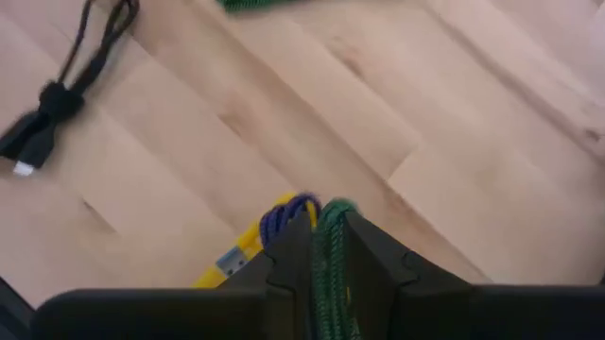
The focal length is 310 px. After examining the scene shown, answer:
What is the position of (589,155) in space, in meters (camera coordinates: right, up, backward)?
(0.231, 0.013, -0.242)

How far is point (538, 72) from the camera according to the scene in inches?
9.90

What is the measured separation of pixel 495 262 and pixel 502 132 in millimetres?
98

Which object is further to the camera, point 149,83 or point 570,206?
point 570,206

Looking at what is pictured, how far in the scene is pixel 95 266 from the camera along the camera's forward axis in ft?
0.585

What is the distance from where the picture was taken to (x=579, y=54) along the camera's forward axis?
0.856 ft

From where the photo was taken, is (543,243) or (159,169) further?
(543,243)

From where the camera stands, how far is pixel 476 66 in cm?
24.4

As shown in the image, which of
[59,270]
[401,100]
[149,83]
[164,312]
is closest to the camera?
[164,312]

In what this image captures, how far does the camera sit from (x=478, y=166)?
0.742ft

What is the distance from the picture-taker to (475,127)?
0.233 meters

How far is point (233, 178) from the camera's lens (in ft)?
0.655

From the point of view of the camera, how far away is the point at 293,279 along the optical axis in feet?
0.198

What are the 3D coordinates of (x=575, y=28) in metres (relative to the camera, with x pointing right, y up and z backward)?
(0.241, 0.125, -0.266)

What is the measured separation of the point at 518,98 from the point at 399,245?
0.236 meters

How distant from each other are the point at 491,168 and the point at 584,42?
15.6cm

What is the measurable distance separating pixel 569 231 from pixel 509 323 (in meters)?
0.261

